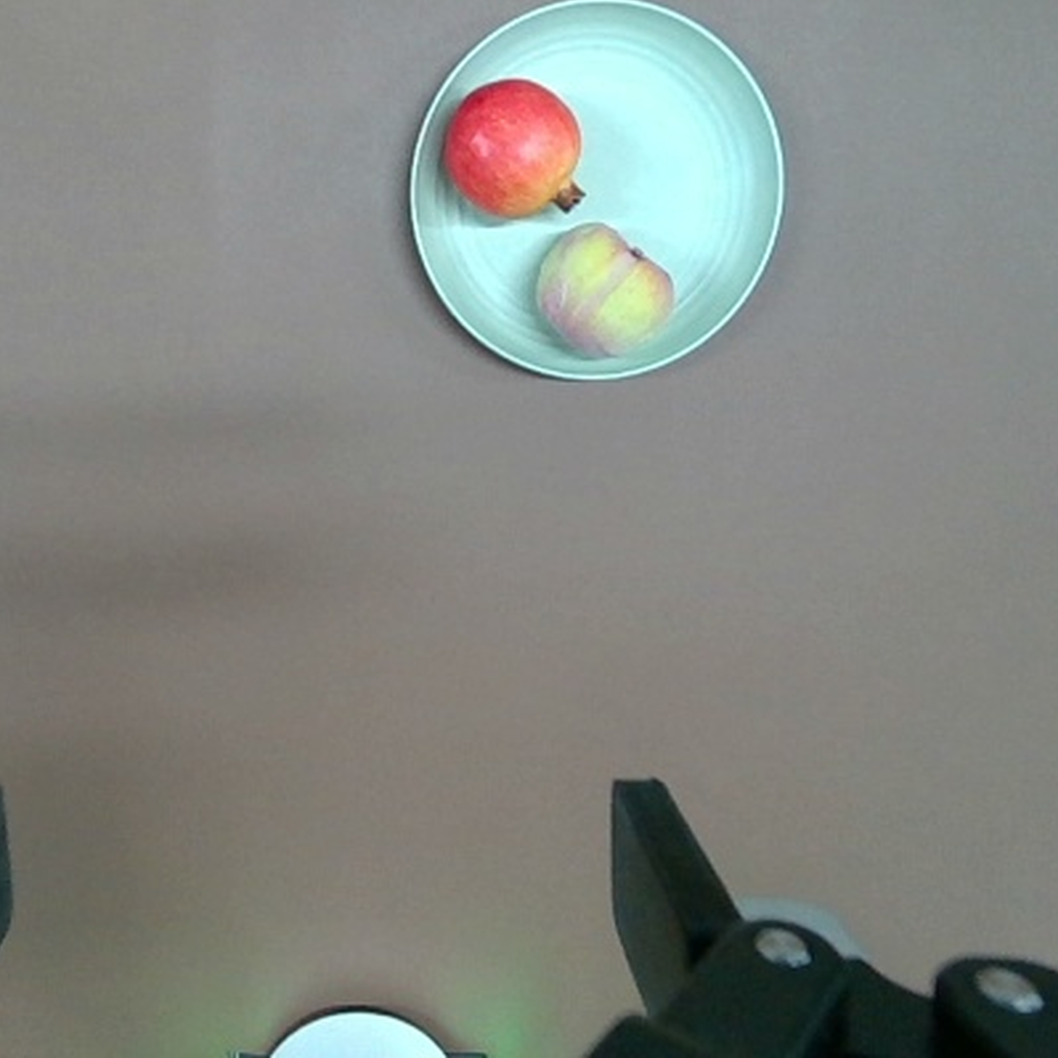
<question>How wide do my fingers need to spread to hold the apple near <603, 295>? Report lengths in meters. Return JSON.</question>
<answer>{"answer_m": 0.076}</answer>
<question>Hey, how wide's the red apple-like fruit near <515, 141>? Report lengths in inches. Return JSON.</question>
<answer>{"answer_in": 2.9}</answer>
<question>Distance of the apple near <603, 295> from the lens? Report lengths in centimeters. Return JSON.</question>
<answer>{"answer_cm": 57.6}</answer>
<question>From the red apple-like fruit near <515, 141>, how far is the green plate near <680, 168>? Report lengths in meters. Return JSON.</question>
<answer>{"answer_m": 0.126}</answer>
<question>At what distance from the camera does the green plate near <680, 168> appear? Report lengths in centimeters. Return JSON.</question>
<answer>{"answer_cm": 62.4}</answer>
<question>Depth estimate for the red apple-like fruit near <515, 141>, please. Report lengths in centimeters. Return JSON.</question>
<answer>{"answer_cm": 56.1}</answer>
